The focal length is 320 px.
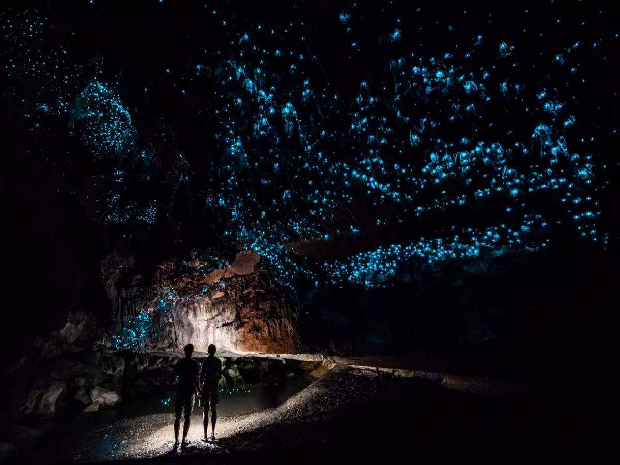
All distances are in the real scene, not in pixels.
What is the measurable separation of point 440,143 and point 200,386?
5418mm

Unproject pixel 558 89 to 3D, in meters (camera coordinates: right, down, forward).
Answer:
(2.73, -1.57, 3.53)

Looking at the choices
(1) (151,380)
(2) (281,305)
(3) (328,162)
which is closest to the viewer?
(3) (328,162)

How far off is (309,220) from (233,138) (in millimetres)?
2100

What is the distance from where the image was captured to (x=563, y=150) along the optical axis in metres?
3.99

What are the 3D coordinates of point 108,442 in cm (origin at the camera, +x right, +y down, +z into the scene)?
(-402, 418, 641)

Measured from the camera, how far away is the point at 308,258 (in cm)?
756

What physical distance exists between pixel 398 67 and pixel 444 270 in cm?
391

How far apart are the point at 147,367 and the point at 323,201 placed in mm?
11030

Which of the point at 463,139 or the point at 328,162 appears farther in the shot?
the point at 328,162

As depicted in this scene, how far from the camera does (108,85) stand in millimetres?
5523

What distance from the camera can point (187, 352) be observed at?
5230mm

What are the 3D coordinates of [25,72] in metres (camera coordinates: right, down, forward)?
(-4.93, -2.78, 5.56)

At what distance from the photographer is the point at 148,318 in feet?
30.8

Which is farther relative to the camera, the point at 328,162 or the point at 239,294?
the point at 239,294

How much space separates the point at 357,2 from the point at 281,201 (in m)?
3.54

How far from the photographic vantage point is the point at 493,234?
18.1 ft

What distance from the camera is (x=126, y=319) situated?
937 cm

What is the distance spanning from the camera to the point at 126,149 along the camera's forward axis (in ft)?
22.4

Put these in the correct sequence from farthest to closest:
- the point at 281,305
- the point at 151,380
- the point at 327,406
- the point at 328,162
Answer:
the point at 151,380 → the point at 281,305 → the point at 327,406 → the point at 328,162

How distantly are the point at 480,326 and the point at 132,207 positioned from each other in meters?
8.10

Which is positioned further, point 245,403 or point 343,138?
point 245,403

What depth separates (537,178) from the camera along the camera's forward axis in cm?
441
